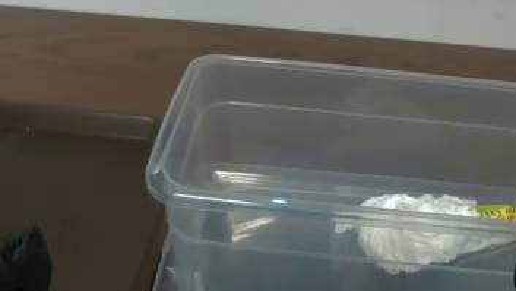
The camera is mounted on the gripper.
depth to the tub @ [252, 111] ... 32.3 centimetres
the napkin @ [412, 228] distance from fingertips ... 12.3 centimetres
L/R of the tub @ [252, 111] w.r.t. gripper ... left
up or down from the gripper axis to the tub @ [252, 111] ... down
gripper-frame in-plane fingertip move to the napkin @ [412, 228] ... 5.7 centimetres to the right, then 6.4 centimetres down
